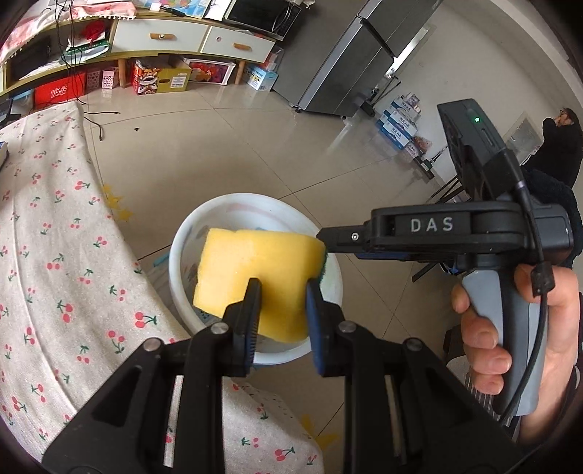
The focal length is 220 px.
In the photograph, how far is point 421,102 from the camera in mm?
2366

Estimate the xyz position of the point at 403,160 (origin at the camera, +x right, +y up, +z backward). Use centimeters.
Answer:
(134.4, 75.8, -214.6)

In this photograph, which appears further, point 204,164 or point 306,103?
point 306,103

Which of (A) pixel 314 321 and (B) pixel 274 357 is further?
(B) pixel 274 357

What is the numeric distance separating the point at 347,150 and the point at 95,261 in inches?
58.80

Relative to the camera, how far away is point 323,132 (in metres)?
1.378

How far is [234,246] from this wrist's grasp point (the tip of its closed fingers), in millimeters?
39

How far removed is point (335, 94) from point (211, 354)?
173.0cm

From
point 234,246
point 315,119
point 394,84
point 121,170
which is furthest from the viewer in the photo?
point 394,84

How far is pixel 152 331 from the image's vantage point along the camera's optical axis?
13.1cm

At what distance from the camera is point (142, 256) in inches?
17.47

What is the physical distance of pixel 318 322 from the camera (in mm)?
82

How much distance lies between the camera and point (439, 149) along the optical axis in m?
2.445

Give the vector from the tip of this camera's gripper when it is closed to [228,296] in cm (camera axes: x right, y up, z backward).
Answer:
(-3.3, -0.7, -0.1)

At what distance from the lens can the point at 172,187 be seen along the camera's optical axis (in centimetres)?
59.0

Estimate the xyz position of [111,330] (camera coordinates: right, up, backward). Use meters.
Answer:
(-0.122, -0.073, -0.114)

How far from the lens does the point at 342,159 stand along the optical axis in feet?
4.089

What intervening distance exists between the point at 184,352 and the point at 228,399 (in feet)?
0.320

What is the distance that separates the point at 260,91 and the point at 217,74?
1.156 ft

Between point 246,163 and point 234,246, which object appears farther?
point 246,163

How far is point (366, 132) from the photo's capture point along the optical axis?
1985 mm

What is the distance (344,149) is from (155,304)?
1.456 m

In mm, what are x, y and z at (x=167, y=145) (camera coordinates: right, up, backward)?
(-400, 294, -673)

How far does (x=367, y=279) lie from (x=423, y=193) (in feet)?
5.219

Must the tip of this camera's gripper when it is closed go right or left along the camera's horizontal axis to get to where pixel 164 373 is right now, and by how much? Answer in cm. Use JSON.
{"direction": "left", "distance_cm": 4.1}

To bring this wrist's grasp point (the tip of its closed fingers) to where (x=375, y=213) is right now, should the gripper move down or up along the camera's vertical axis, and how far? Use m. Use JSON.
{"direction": "up", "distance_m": 0.043}

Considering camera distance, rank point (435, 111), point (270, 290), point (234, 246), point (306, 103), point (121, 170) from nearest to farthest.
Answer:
point (270, 290), point (234, 246), point (121, 170), point (306, 103), point (435, 111)
